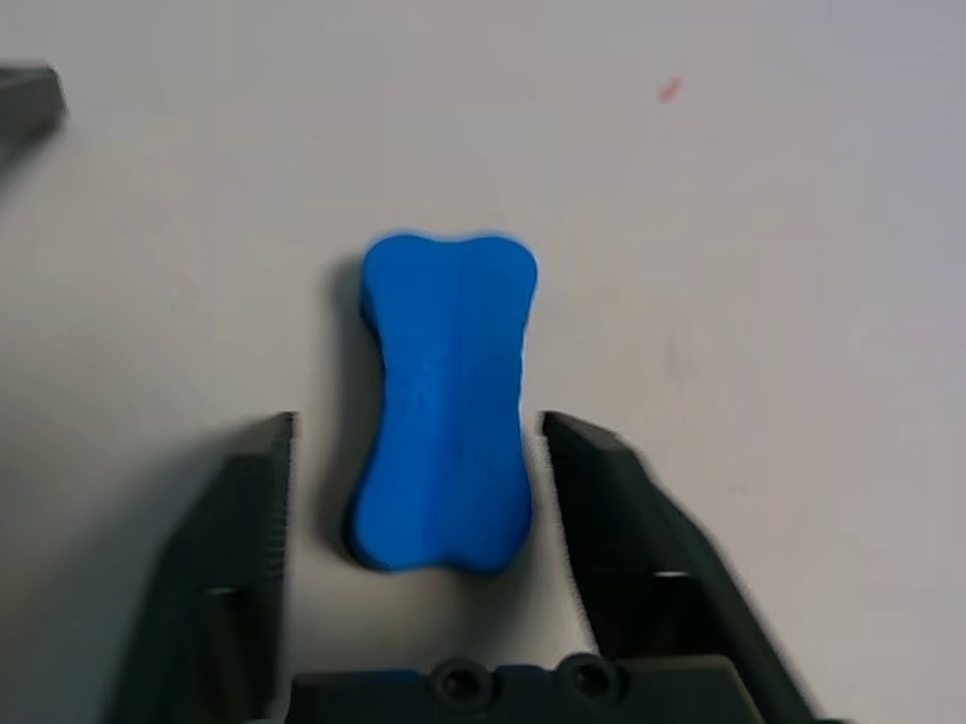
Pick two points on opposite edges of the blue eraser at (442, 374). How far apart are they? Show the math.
Real size ≈ 7.2 cm
Edge pixels: (438, 565), (445, 239)
Size in pixels = sqrt((445 - 438)^2 + (565 - 239)^2) = 326 px
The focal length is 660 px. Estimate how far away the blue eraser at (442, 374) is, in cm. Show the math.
Distance = focal length * real size / size in pixels = 660 * 7.2 / 326 = 14.6 cm
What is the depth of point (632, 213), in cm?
17.2
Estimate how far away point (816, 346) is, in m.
0.17
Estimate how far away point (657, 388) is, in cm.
16.4
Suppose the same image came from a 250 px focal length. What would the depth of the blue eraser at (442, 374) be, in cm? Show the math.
Distance = focal length * real size / size in pixels = 250 * 7.2 / 326 = 5.5 cm
